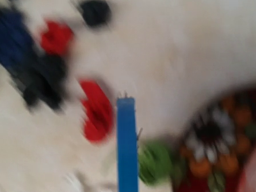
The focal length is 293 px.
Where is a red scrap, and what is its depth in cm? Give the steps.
Pixel: (96, 114)
Edges: (95, 81), (100, 141)
Size in the image = √((100 − 95)² + (141 − 81)²) = 60 px
Actual size ≈ 5.5 cm
Depth = focal length × actual size ÷ size in the image = 293 × 5.5 ÷ 60 = 26.9 cm
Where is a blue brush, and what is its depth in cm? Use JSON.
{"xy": [128, 174], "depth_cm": 11.5}
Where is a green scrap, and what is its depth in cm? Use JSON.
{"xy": [155, 162], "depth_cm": 23.7}
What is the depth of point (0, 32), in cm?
28.3
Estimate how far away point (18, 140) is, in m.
0.278
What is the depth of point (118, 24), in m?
0.277
